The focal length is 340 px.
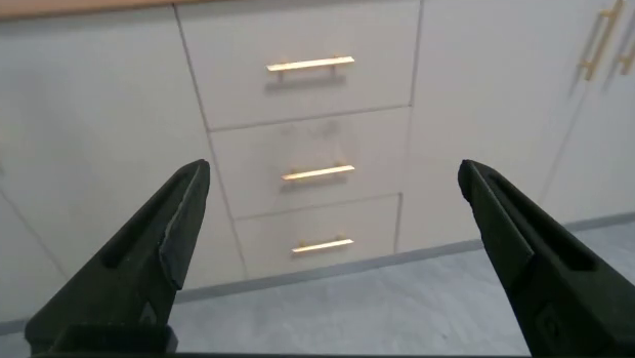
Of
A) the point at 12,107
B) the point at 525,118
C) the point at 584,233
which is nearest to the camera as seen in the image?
the point at 12,107

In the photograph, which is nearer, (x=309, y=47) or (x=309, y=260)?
(x=309, y=47)

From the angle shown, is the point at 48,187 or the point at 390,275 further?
the point at 390,275

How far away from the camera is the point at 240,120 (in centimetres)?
60.8

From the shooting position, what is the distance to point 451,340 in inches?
29.66

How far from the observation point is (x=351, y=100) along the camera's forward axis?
628mm

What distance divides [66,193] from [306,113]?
1.580 ft

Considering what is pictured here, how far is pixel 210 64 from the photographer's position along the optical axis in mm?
539

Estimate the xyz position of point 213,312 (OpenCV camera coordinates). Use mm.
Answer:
(-262, 335, 840)

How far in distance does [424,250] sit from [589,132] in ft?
1.611

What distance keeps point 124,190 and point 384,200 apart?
22.14 inches

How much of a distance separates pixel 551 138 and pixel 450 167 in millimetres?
252

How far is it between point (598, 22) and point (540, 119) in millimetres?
202

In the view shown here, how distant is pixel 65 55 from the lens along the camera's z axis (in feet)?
1.599

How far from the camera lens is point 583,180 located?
0.915m

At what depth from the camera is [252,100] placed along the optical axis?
589 mm

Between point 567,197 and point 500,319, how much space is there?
0.431 m

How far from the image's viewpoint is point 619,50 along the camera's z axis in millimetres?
675

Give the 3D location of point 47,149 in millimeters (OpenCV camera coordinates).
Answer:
(-467, -51, 568)

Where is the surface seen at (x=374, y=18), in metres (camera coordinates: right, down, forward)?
(0.093, -0.262, 0.548)

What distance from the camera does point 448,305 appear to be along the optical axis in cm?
82.0

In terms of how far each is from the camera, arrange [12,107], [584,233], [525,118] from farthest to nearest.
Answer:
1. [584,233]
2. [525,118]
3. [12,107]

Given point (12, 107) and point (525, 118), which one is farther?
point (525, 118)
